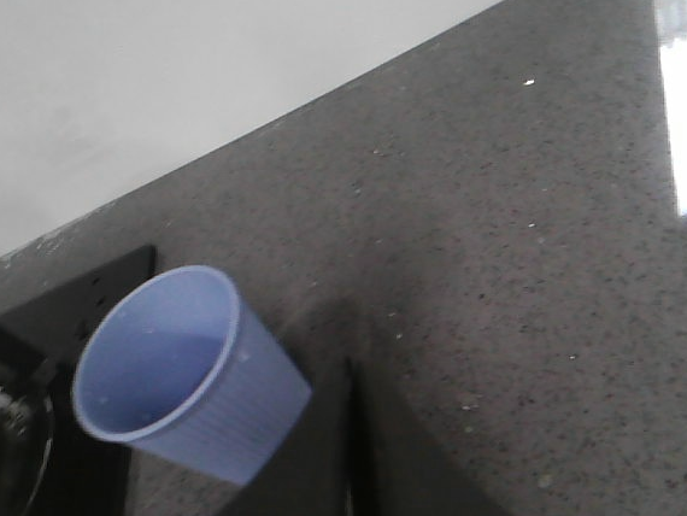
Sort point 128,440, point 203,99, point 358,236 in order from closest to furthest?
point 128,440
point 358,236
point 203,99

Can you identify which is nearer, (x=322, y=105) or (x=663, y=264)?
(x=663, y=264)

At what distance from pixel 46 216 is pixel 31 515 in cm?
31.8

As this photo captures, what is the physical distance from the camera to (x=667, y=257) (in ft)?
0.94

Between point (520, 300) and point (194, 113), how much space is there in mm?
362

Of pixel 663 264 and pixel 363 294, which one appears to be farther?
pixel 363 294

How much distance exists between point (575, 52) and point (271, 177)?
24.7cm

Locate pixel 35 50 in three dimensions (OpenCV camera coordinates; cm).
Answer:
(-24.7, -16.7, 48.1)

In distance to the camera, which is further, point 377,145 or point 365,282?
point 377,145

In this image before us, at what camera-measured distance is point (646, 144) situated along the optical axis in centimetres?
33.3

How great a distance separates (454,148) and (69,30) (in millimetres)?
321

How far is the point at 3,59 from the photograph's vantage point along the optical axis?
483 mm

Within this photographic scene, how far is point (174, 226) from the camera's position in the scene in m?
0.50

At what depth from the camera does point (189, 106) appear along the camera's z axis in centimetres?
53.6

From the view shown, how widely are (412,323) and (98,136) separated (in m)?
0.37

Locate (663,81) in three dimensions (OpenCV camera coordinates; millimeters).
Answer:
(196, -108, 357)

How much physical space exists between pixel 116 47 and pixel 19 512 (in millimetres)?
348

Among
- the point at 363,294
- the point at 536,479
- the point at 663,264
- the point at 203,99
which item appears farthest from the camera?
the point at 203,99

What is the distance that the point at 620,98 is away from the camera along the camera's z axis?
36.4 cm

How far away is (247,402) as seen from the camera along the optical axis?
0.24 meters

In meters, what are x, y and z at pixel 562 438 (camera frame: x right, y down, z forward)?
(0.094, 0.078, 0.256)

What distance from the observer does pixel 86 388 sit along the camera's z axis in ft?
0.85

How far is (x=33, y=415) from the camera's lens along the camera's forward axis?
41.4cm
